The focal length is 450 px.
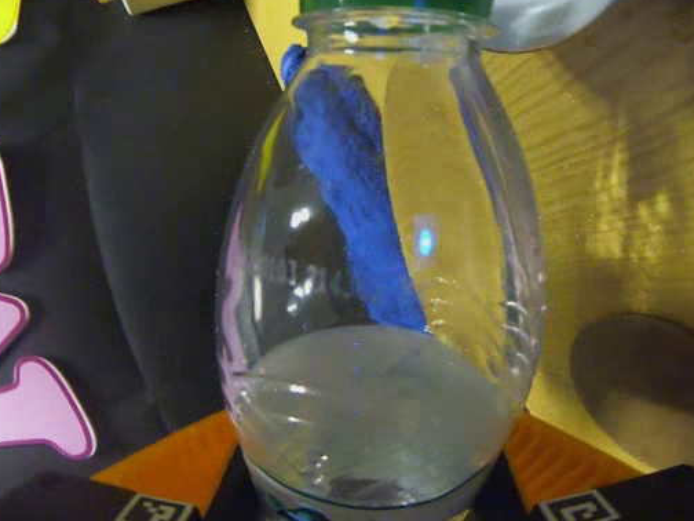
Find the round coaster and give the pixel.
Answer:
(661, 372)

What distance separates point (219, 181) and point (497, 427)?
36.1cm

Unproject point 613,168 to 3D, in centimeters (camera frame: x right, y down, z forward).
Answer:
(9.7, -3.4, 13.4)

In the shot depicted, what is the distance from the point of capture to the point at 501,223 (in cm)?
6.6

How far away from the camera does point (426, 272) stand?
6.5cm

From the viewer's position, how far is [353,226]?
0.06 meters

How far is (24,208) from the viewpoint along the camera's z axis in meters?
0.32

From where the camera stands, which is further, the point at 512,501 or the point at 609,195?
the point at 609,195

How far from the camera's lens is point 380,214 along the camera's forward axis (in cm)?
6.3

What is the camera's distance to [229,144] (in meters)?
0.39

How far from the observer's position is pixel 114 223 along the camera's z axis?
35.1 centimetres

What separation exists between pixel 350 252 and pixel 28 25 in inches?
21.46

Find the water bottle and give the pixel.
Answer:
[380,244]

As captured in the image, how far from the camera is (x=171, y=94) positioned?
1.238ft

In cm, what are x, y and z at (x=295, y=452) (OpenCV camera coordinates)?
(-1.0, 4.3, 7.8)

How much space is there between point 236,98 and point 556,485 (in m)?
0.43

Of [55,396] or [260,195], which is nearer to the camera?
[260,195]

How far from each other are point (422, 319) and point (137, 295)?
13.58 inches
